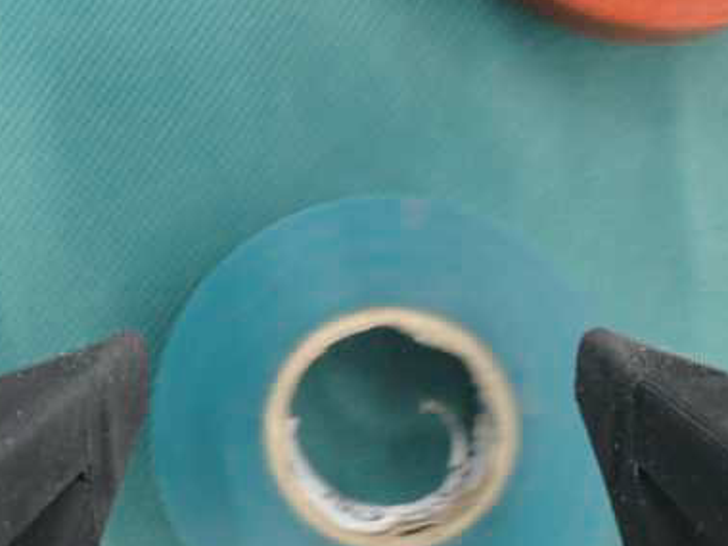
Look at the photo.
Estimate depth: the teal tape at [380, 428]. (Unit: metres)
0.199 metres
Estimate depth: point [571, 320]. (Unit: metres)
0.186 metres
Estimate depth: point [347, 152]. (Unit: metres)
0.199 metres
Estimate depth: point [705, 533]. (Unit: metres)
0.116 metres
Estimate depth: point [439, 366]. (Unit: metres)
0.198 metres
Estimate depth: point [6, 357]. (Unit: metres)
0.198 metres
What's the z-distance of point [508, 58] from the camera? (Unit: metres)
0.200 metres
